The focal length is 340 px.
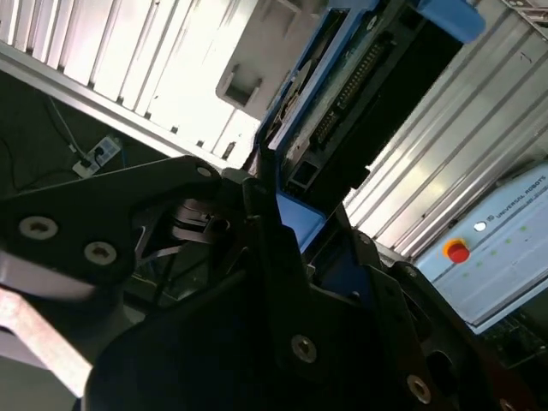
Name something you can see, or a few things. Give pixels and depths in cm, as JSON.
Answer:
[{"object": "red-buttoned pendant", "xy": [459, 251], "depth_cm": 52.0}, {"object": "disk", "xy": [360, 76], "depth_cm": 11.0}]

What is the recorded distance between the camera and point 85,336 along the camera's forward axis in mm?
62

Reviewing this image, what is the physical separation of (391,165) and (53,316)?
49.2cm

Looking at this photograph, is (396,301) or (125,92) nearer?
(396,301)

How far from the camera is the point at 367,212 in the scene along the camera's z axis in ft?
1.77

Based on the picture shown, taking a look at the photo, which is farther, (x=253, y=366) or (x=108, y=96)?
(x=108, y=96)

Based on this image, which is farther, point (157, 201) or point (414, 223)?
point (414, 223)

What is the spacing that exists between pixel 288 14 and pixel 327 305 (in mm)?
394

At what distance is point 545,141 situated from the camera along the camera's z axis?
18.70 inches

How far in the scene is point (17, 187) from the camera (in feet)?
4.73

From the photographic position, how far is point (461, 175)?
50.4cm

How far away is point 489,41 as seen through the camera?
0.41 meters

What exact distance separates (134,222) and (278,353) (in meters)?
0.05

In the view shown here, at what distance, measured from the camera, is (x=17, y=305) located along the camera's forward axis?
63mm

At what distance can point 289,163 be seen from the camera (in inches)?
5.13

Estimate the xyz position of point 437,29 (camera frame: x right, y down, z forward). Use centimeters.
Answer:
(4.8, -5.1, 9.7)

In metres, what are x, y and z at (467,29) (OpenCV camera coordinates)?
(0.054, -0.048, 0.093)

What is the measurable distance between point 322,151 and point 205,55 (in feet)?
1.20
